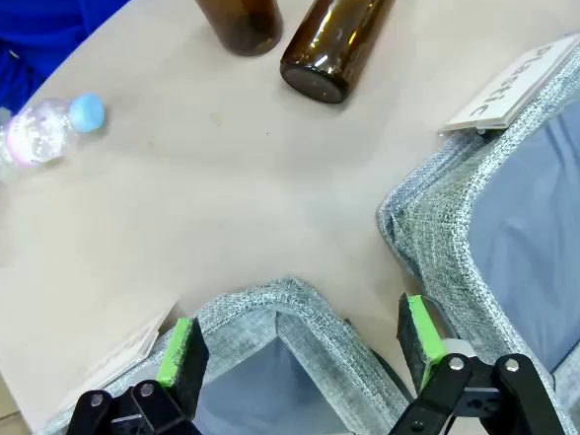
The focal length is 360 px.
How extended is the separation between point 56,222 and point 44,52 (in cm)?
22.7

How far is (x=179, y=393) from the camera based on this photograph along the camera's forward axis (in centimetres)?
10.1

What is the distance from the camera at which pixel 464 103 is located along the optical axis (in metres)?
0.244

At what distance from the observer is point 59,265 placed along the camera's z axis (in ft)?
0.917

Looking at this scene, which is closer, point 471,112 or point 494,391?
point 494,391

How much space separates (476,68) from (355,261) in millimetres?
185

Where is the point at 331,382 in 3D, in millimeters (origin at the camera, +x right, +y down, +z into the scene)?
(30, 114, 229)

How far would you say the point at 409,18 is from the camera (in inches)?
10.11

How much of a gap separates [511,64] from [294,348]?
284 millimetres

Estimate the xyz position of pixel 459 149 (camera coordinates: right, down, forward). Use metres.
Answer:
(0.122, -0.049, 0.234)

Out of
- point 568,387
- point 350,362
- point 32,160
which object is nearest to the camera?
point 350,362

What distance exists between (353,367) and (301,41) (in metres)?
0.197

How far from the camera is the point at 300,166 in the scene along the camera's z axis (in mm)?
257

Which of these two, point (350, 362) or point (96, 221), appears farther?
point (96, 221)

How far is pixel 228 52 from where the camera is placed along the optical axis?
27.4cm

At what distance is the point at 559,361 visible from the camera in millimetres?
206

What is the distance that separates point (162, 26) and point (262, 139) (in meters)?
0.159

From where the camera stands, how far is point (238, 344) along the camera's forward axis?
242mm

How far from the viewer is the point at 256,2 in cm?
20.9

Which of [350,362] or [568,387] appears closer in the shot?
[350,362]

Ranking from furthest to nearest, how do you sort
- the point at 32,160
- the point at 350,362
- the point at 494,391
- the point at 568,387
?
the point at 32,160 > the point at 568,387 > the point at 350,362 > the point at 494,391

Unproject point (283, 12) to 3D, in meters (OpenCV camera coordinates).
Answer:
(-0.005, -0.176, 0.272)

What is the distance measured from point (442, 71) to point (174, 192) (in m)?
0.233
